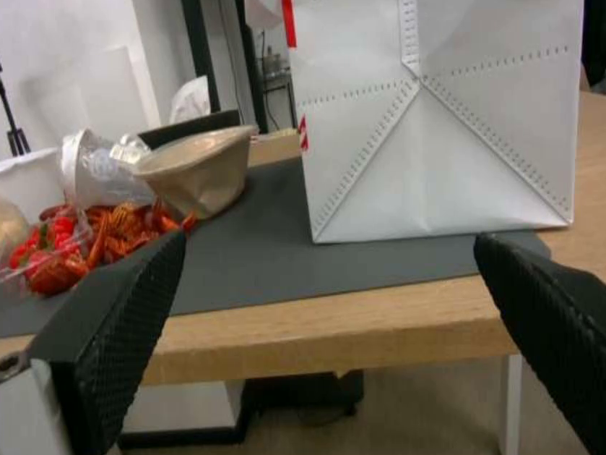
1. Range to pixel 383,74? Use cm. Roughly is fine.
Approx. 25 cm.
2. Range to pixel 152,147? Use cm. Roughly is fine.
Approx. 78 cm.
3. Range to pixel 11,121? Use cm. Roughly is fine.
Approx. 81 cm.
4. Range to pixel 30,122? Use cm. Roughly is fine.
Approx. 93 cm.
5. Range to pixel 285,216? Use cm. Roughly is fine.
Approx. 38 cm.
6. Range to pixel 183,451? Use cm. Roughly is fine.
Approx. 117 cm.
